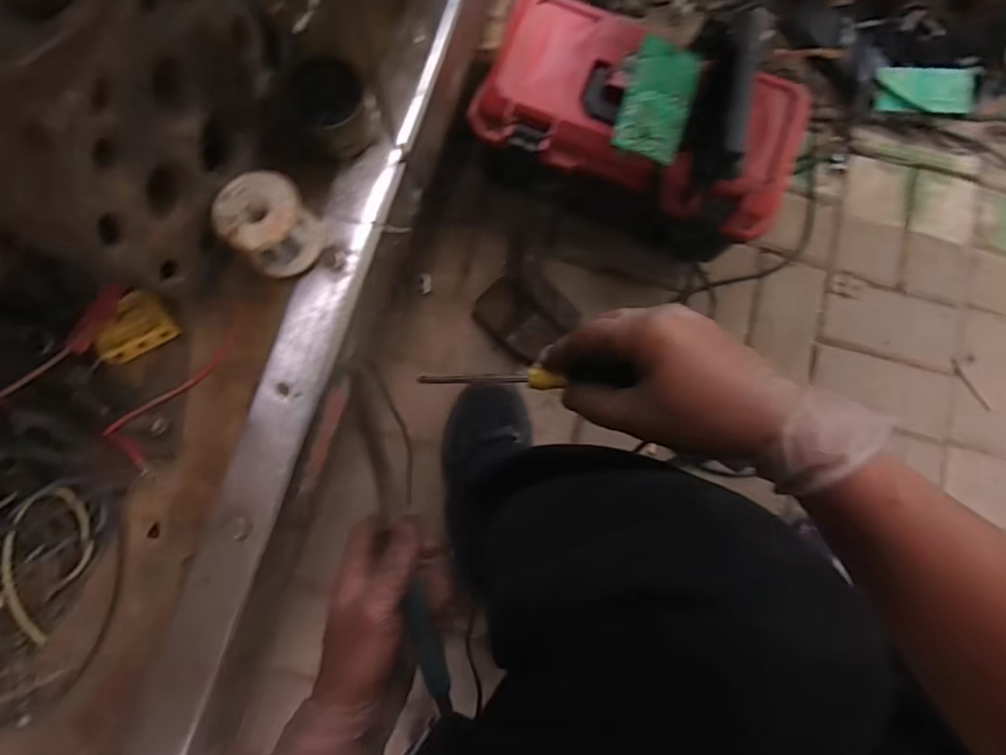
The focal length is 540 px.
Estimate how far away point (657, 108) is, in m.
0.541
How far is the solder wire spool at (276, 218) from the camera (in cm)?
37.6
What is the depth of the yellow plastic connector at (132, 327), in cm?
37.6
